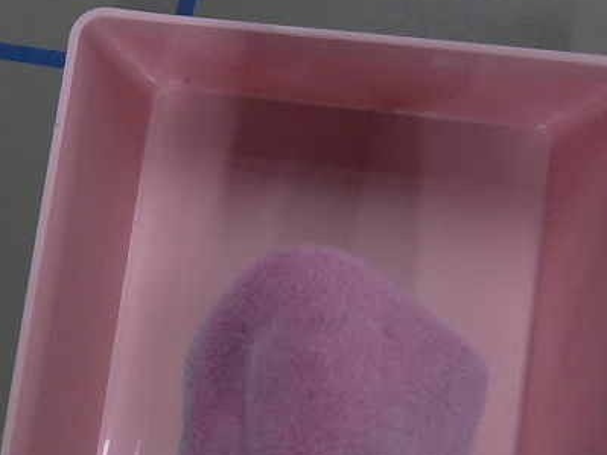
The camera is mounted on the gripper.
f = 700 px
**Pixel (457, 186) — depth, in mm? Answer in JSON.**
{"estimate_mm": 389}

**Tell me the distance between pixel (104, 212) and pixel (143, 50). I need it in mm. Answer in JSON.**
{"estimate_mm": 85}

**Am I right that pixel (409, 420) is closer to the camera than pixel (137, 38), or not? Answer in JSON.**
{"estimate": true}

